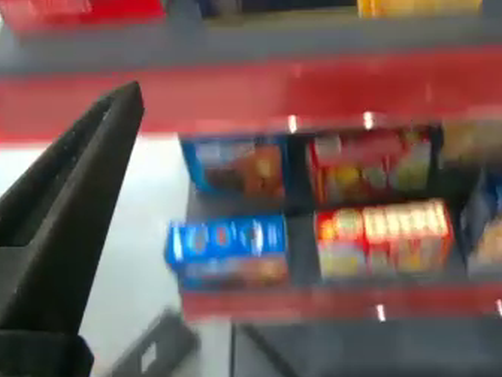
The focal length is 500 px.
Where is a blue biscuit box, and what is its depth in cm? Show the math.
Pixel: (229, 252)
Endpoints: (166, 257), (287, 248)
Apparent size = sqrt((287 - 166)^2 + (257 - 248)^2) = 121 px
Physical size ≈ 12.7 cm
Depth = focal length * physical size / apparent size = 500 * 12.7 / 121 = 52.5 cm
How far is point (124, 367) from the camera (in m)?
0.951
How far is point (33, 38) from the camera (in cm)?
27.8
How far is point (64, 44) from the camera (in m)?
0.273
